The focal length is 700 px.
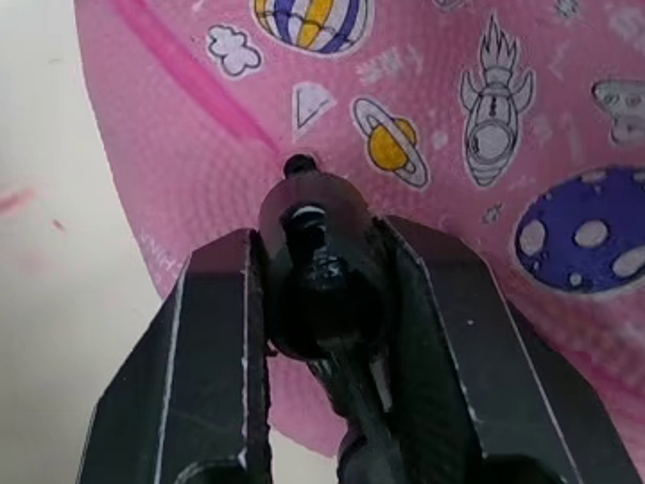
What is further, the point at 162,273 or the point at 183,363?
the point at 162,273

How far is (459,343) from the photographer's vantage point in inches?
2.78

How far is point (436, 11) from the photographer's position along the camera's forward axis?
0.124m

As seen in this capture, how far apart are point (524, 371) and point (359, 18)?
0.249ft

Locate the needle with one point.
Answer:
(300, 178)

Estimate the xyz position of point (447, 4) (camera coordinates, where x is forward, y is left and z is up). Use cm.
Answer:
(12.4, -2.2, 4.2)

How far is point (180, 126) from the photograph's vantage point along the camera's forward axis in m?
0.132

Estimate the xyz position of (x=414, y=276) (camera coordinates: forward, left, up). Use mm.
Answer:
(83, -11, -4)

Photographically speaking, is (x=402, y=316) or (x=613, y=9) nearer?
(x=402, y=316)

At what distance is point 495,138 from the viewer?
11.8 cm

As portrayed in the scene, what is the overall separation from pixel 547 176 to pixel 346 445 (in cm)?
5.0

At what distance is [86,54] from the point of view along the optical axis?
143mm

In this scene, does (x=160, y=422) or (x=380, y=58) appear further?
(x=380, y=58)

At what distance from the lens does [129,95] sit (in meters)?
0.137

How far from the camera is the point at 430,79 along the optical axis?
0.407 feet

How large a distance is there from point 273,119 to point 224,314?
60mm

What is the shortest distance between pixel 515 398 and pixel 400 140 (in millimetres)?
66

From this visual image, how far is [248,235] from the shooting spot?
3.79 inches
